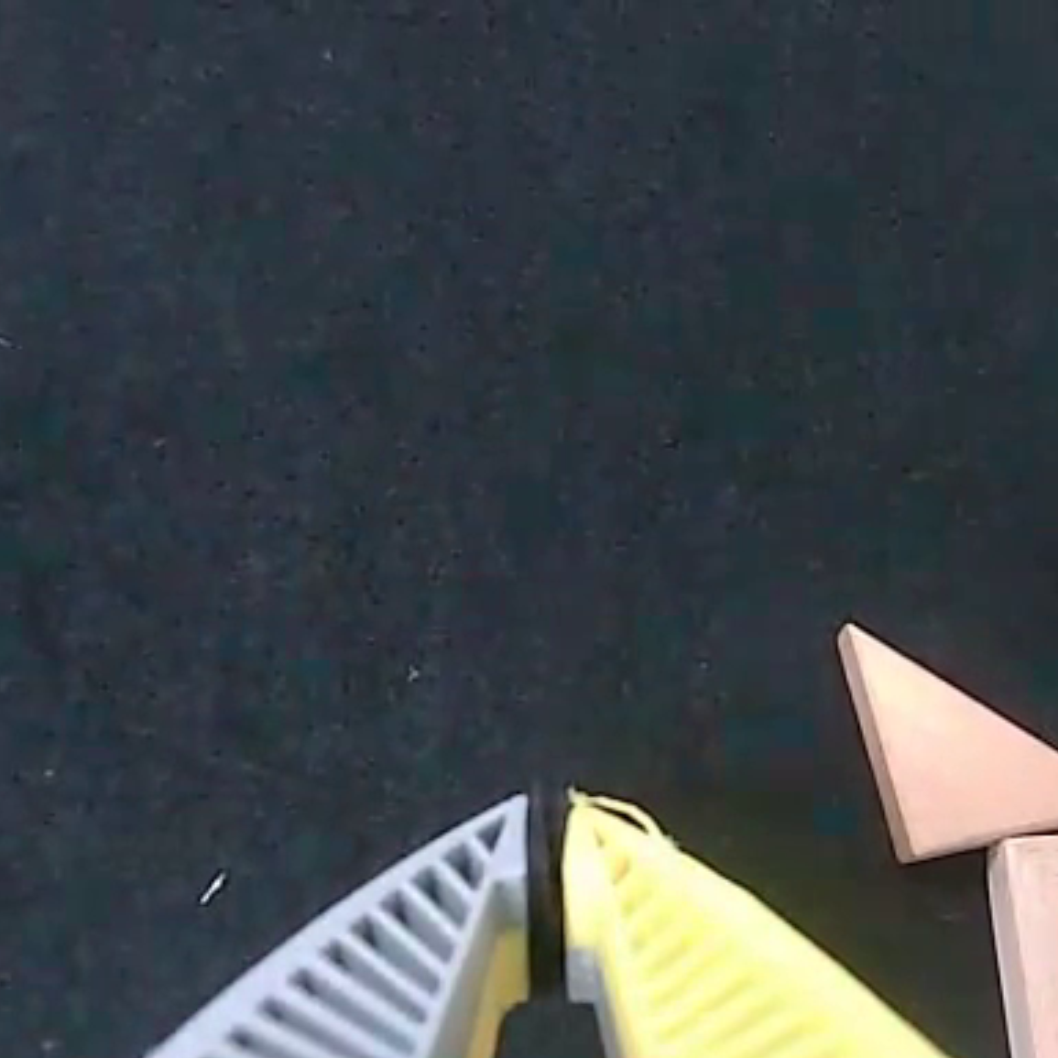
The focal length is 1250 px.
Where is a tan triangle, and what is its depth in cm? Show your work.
Location: (954, 757)
Endpoints: (904, 860), (994, 713)
Apparent size = √((994 − 904)² + (860 − 713)²) = 172 px
Actual size ≈ 2.4 cm
Distance from the camera = focal length × actual size ÷ apparent size = 1250 × 2.4 ÷ 172 = 17.4 cm
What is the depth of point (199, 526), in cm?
18.7
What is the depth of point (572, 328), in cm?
20.3
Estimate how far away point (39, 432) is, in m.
0.19
